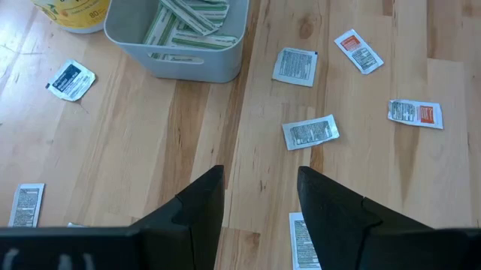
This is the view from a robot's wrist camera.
<question>The small white packet at (356,49) is to the right of the end effector, true? Format: JSON</question>
<answer>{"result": true}</answer>
<question>how much up/down does the arm need to go, in the end effector's frame, to face the small white packet at (356,49) straight on
Measure in cm. Format: JSON Count up as positive.</question>
<answer>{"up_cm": 5.5}</answer>
<question>How far ahead, along the approach direction, is the small white packet at (356,49) from the gripper fingers in cm? Format: JSON</question>
<answer>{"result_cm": 23.4}</answer>
